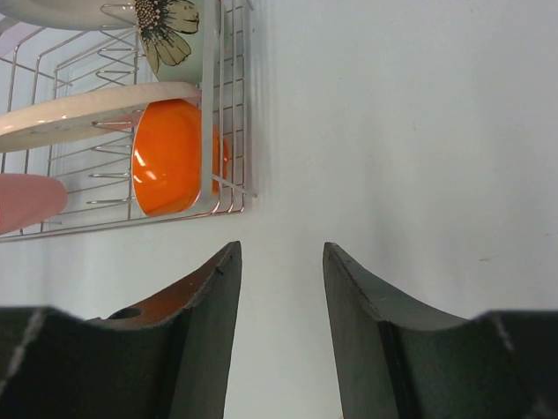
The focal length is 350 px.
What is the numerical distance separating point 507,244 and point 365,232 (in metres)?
0.108

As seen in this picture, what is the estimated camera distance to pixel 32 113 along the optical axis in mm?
226

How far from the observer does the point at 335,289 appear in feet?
0.372

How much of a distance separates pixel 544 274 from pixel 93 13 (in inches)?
19.27

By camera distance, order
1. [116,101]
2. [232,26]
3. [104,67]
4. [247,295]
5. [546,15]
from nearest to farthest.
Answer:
[116,101] < [546,15] < [247,295] < [232,26] < [104,67]

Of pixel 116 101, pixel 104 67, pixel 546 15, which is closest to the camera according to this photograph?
pixel 116 101

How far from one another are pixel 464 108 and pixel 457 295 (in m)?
0.152

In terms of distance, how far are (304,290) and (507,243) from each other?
0.171m

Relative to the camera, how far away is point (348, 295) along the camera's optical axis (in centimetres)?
9.1

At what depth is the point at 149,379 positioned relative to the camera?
0.188 ft

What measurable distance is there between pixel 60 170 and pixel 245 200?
35.1cm

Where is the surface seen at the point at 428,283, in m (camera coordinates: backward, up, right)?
(-0.275, -0.060, 0.121)

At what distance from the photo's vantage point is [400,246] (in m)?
0.289

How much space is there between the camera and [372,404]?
75mm

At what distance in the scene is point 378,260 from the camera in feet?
0.971

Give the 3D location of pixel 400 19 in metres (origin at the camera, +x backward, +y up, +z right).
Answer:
(-0.313, 0.174, 0.112)

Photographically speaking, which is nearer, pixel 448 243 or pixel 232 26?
pixel 448 243

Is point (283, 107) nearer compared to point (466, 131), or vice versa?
point (466, 131)

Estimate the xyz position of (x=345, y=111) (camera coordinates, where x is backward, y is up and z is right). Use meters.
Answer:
(-0.327, 0.093, 0.063)

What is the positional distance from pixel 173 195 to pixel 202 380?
19.6cm

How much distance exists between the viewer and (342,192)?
0.318 m

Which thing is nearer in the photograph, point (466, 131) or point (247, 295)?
point (466, 131)

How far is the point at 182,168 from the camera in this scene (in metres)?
0.258
